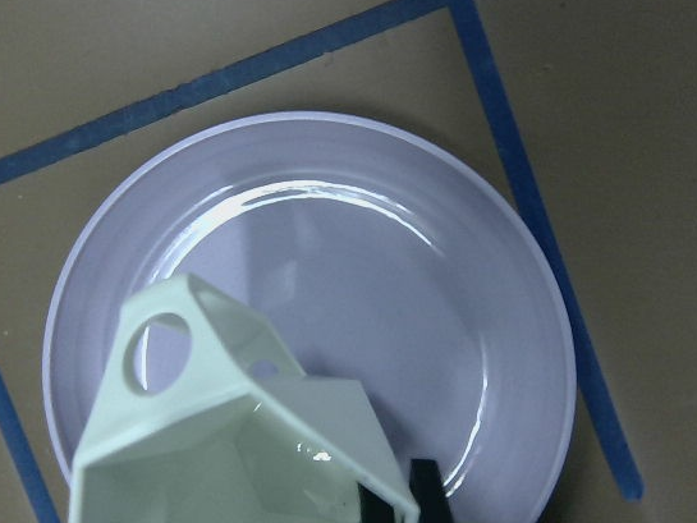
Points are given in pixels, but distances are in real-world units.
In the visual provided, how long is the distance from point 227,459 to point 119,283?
88 mm

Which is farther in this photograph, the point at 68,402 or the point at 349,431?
the point at 68,402

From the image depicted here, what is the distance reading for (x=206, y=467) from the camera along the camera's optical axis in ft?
0.58

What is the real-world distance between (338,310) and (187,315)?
0.07 meters

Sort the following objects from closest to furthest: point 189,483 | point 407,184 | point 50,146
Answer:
point 189,483, point 407,184, point 50,146

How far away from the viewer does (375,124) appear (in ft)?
0.69

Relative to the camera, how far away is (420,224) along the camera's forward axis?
226mm

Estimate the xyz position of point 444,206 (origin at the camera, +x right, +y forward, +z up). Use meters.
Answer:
(0.036, 0.220, 0.020)

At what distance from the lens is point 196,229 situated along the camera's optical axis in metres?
0.23

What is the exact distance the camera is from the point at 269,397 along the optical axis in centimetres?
14.9

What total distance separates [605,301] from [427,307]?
70 millimetres

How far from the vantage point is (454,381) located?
0.23 meters

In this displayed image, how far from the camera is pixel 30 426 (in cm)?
25.5

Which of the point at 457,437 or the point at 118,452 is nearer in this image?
the point at 118,452

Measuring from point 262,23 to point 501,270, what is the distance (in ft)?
0.44

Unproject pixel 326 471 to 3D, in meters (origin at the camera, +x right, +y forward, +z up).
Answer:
(-0.007, 0.199, -0.071)

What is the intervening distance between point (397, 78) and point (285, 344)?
0.373 ft

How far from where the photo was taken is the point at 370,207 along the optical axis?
0.751ft

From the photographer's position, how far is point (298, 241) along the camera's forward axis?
0.23 m

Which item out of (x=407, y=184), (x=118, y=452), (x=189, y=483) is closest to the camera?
(x=118, y=452)

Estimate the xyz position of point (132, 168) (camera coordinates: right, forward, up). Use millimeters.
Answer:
(-88, 244, 38)

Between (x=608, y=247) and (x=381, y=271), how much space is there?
89mm

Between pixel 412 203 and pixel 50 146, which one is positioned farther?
pixel 50 146
